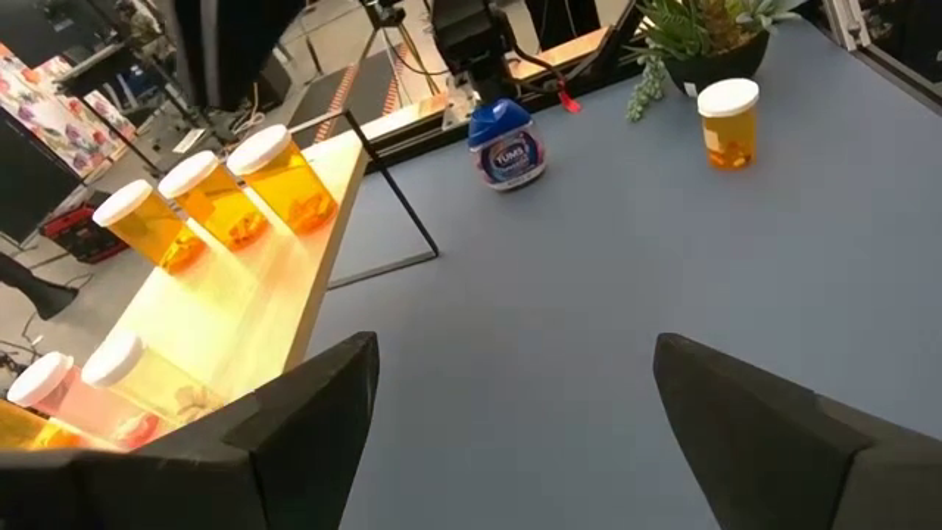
Listing them left to right as the camera sees them, which should I name first, the blue bottle located at (505, 145) or the white cap located at (727, 97)?
The blue bottle.
Working right-to-left across the frame, which of the blue bottle located at (505, 145) and the white cap located at (727, 97) gets handled last, the white cap located at (727, 97) or the blue bottle located at (505, 145)?
The blue bottle.
